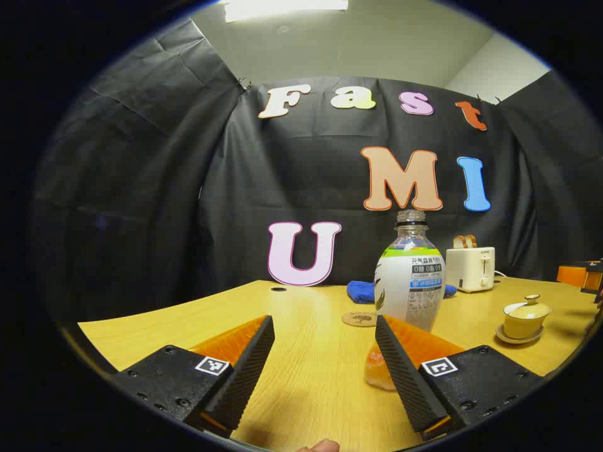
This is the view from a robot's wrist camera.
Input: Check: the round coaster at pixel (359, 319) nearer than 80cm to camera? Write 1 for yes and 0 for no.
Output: 1
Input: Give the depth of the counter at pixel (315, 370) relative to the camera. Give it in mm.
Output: Roughly 174mm.
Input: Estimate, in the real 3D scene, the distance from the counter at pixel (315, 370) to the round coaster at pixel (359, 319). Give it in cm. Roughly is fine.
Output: I get 21cm.
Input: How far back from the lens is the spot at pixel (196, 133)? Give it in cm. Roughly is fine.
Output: It's roughly 75cm from the lens.
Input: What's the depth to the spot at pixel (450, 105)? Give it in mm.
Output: About 741mm.
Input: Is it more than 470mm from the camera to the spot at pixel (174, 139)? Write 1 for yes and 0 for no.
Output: 1
